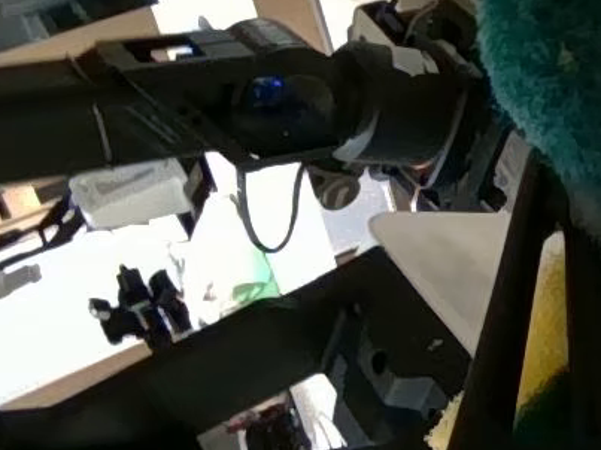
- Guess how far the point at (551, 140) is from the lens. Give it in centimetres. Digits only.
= 9.4
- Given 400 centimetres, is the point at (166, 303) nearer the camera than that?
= yep
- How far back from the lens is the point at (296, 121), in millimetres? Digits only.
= 649
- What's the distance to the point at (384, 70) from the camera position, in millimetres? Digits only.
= 665
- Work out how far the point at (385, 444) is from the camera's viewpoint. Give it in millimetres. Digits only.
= 305
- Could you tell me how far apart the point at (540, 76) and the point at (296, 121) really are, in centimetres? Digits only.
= 56.0
